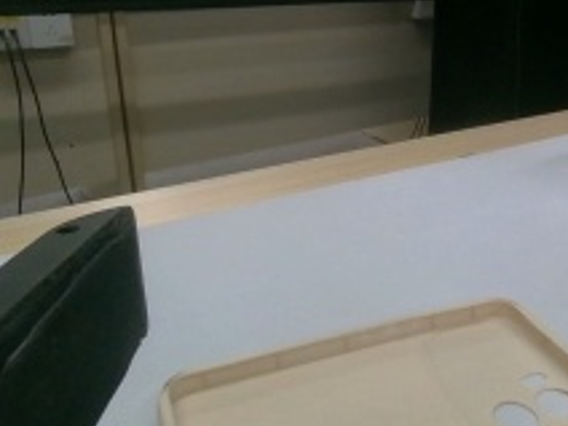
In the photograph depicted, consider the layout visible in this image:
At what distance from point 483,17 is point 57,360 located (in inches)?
57.17

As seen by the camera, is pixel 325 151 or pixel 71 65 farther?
pixel 325 151

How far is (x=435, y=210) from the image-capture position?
384mm

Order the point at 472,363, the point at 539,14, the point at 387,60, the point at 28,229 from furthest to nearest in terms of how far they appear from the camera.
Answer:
the point at 387,60 → the point at 539,14 → the point at 28,229 → the point at 472,363

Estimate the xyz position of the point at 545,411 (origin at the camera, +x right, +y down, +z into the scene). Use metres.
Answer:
(0.105, 0.080, 0.225)

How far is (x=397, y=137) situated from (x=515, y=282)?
63.31 inches

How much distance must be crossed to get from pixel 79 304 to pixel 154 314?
0.222m

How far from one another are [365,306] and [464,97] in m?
1.255

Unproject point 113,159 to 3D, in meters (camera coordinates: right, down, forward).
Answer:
(-0.412, -0.133, 1.484)

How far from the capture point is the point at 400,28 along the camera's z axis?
174.8cm

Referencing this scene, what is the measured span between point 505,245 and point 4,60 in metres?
1.224

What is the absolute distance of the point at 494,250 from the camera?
33.8 cm

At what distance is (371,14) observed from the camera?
1685 mm

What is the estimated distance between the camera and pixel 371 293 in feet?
0.993

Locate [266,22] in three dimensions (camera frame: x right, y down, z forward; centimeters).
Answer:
(-4.3, -50.6, 154.4)

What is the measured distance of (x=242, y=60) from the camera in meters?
1.552

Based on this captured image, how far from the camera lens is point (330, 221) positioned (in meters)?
0.373

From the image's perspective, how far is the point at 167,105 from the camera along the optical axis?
4.935 ft

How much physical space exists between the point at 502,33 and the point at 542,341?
4.217 feet

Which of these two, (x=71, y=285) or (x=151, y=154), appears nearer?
(x=71, y=285)

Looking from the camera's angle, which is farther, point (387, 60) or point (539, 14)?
point (387, 60)

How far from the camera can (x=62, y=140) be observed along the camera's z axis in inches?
55.22

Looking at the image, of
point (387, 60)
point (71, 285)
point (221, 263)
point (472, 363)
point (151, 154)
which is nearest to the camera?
point (71, 285)
